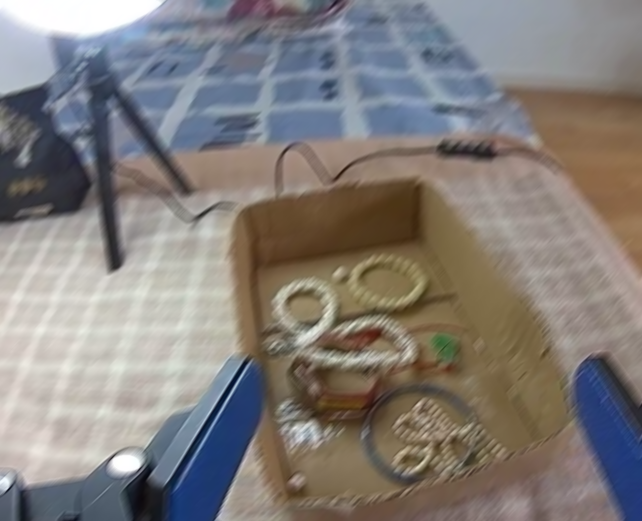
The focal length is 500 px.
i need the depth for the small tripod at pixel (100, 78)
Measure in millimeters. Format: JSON {"estimate_mm": 405}
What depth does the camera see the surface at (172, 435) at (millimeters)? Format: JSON {"estimate_mm": 92}
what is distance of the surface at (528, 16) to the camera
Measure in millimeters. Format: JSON {"estimate_mm": 1444}
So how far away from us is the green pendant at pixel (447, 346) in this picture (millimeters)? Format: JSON {"estimate_mm": 337}
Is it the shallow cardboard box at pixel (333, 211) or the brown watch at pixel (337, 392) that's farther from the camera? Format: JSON {"estimate": "shallow cardboard box"}
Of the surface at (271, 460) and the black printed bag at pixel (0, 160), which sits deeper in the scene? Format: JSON {"estimate": "black printed bag at pixel (0, 160)"}
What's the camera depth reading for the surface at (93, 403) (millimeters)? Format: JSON {"estimate_mm": 328}
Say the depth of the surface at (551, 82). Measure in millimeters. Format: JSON {"estimate_mm": 1598}
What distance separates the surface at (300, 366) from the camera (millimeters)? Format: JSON {"estimate_mm": 310}
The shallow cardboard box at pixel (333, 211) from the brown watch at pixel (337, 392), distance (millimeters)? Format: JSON {"estimate_mm": 162}
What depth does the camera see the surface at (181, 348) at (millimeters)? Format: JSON {"estimate_mm": 365}
